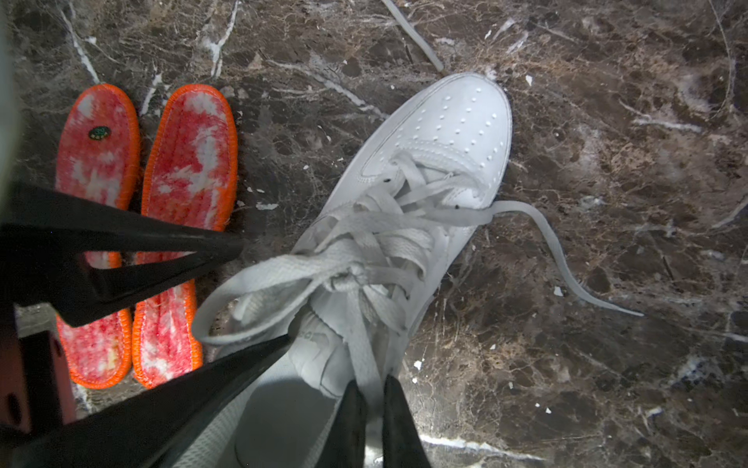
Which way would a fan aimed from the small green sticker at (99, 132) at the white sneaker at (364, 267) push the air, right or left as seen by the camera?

Right.

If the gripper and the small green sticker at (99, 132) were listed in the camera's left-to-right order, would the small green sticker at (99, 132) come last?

No.

